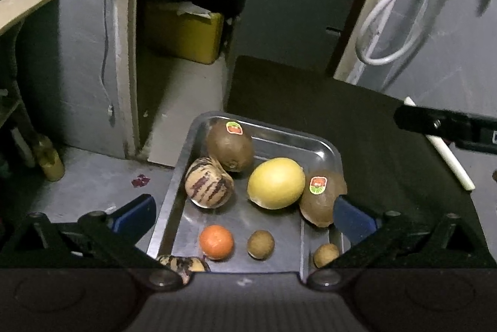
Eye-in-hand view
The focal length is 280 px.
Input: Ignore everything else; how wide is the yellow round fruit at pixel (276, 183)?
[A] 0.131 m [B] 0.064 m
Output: [B]
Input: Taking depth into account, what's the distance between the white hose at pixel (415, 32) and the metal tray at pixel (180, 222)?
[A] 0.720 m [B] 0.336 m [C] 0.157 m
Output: [A]
